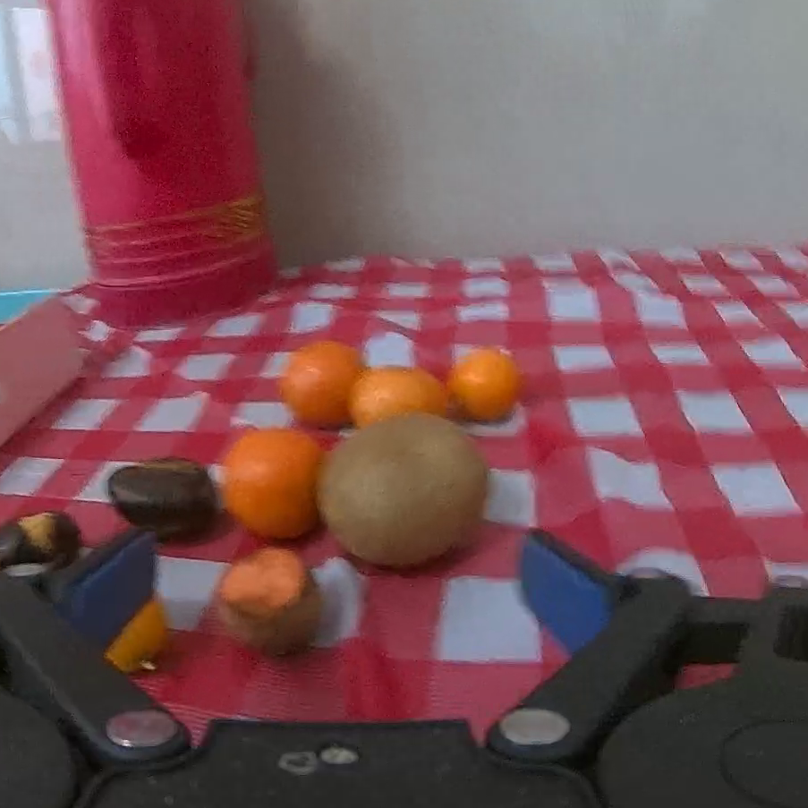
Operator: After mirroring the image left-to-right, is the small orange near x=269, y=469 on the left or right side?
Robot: Right
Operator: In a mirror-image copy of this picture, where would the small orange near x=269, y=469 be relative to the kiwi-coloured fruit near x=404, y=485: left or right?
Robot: Right
